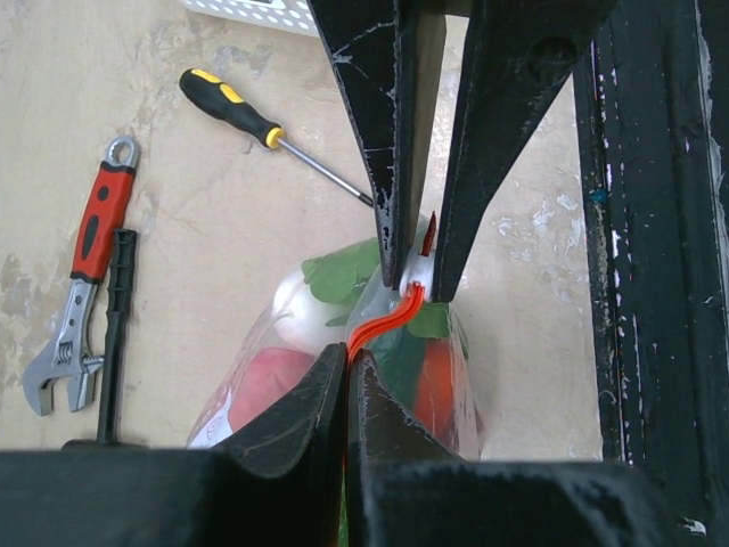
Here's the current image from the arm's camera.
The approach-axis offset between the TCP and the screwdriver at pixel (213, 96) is 29.1 cm.
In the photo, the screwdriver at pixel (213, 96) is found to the left of the gripper.
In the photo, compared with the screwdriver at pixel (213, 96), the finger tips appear lower.
